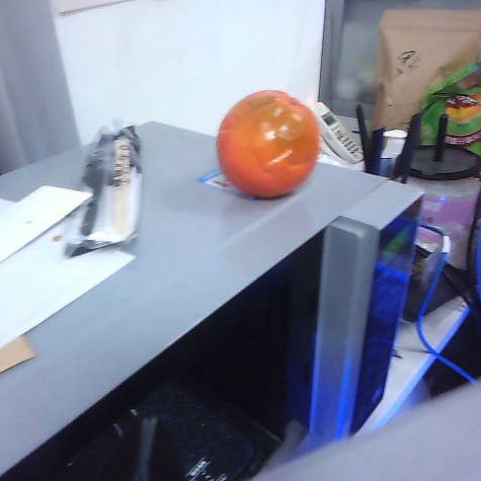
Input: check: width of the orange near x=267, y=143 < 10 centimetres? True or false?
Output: true
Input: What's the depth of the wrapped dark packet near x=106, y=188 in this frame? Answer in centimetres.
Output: The depth is 36.8 centimetres.
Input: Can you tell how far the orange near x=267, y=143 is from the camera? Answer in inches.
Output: Somewhere near 12.3 inches.
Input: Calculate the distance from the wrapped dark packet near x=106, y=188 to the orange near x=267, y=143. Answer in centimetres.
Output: It comes to 13.5 centimetres.
